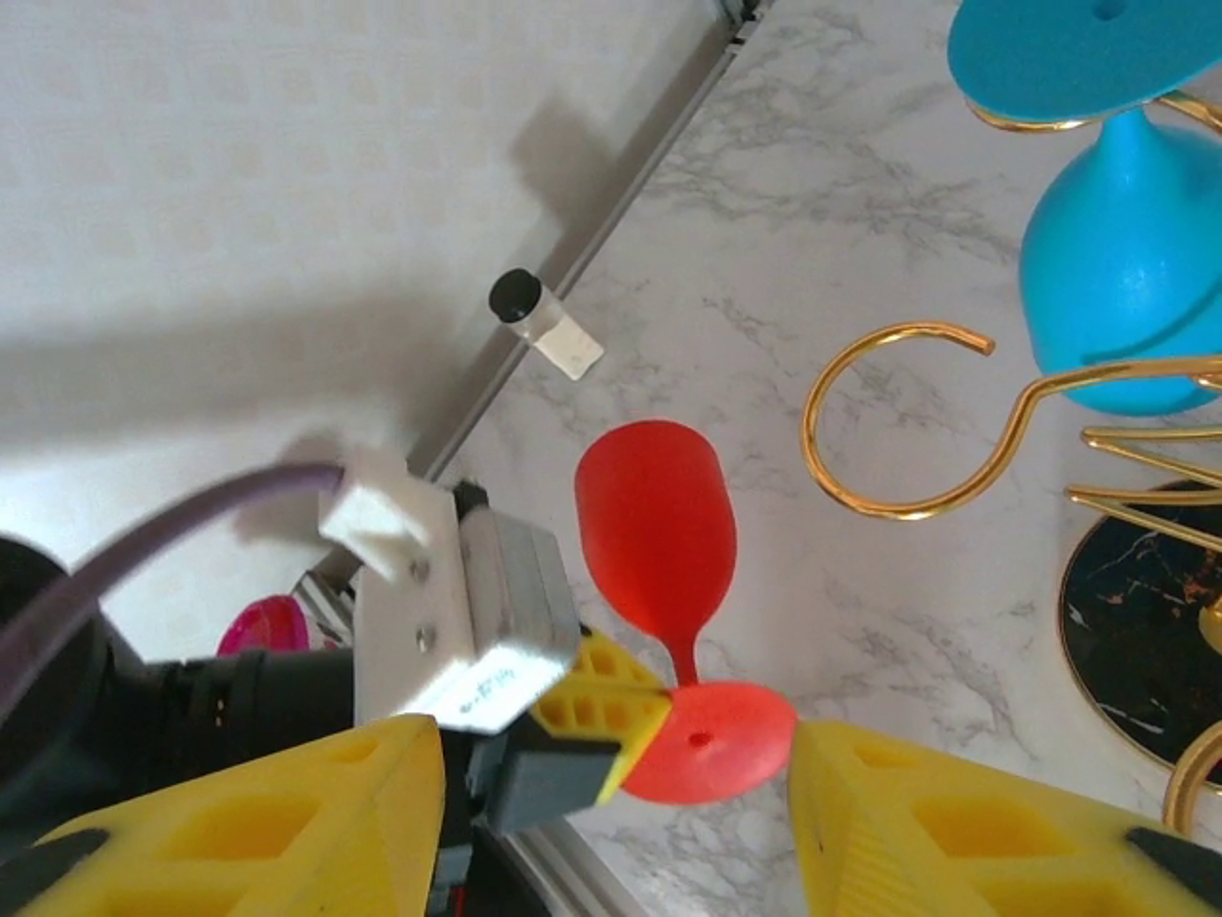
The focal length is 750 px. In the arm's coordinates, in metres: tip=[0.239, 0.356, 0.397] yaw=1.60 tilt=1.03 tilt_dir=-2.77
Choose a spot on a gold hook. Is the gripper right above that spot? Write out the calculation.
Gold hook: pixel (1104, 497)
Going straight down, the gripper lands at: (979, 850)
Offset right in the picture ≈ 0.103 m
Offset up in the picture ≈ 0.171 m
Picture right, in the arm's axes = (cos(yaw), sin(yaw)) = (cos(1.60), sin(1.60)) = (-0.029, 1.000)
Picture up, in the arm's axes = (-sin(yaw), cos(yaw)) = (-1.000, -0.029)
Move = offset right * picture right + offset up * picture up = 0.103 * (-0.029, 1.000) + 0.171 * (-1.000, -0.029) = (-0.174, 0.098) m
New position = tip + move = (0.239, 0.356) + (-0.174, 0.098) = (0.065, 0.454) m
Distance to move = sqrt((-0.174)^2 + 0.098^2) = 0.200 m
Lined up (within 0.02 m)? 0.200 >= 0.02, so no
